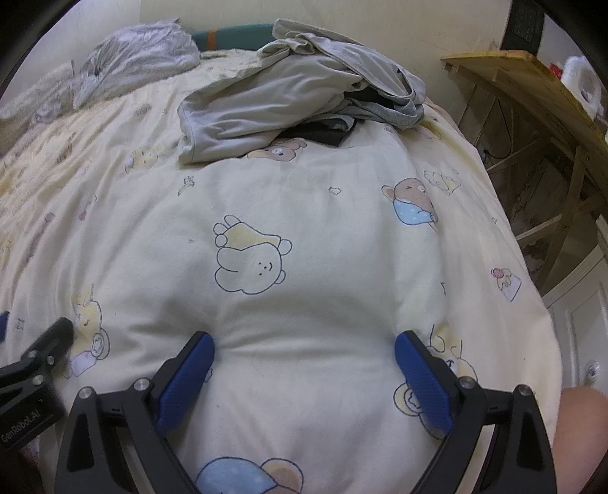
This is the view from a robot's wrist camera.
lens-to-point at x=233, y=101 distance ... 214 mm
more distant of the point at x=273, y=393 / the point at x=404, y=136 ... the point at x=404, y=136
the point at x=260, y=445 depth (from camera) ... 74 mm
